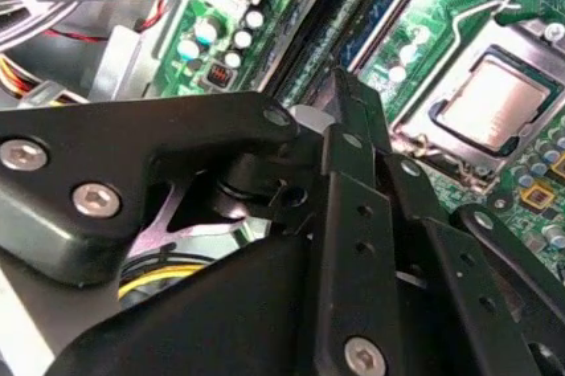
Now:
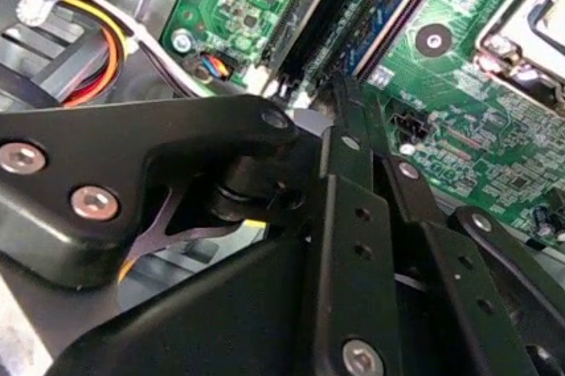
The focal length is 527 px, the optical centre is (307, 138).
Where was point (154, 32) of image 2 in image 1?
hidden
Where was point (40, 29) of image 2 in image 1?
hidden
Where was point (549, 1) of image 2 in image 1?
[445, 101]
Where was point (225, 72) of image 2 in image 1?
hidden
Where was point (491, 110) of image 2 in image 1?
hidden
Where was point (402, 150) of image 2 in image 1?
hidden
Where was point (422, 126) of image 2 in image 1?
hidden
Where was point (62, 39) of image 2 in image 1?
hidden
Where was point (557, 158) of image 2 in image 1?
hidden
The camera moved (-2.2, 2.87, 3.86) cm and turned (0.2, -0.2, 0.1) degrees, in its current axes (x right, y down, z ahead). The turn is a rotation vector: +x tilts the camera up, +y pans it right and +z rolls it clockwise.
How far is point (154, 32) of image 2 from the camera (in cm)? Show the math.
In image 1: hidden, so can't triangulate
Estimated depth: about 18.6 cm
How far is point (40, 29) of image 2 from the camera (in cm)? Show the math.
In image 1: hidden, so can't triangulate
Estimated depth: about 18.6 cm
